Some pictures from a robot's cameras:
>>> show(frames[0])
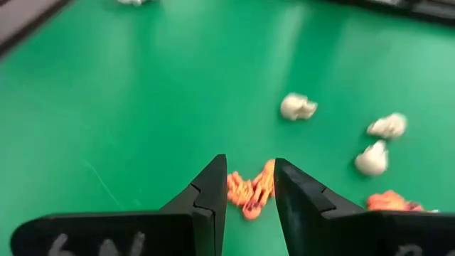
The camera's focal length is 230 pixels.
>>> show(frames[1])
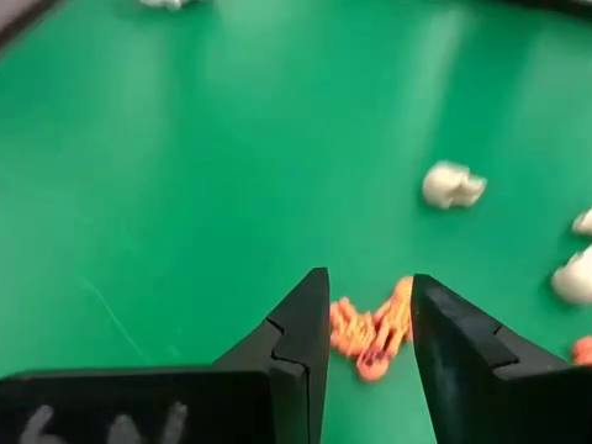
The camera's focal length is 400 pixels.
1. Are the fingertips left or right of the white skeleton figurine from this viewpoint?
left
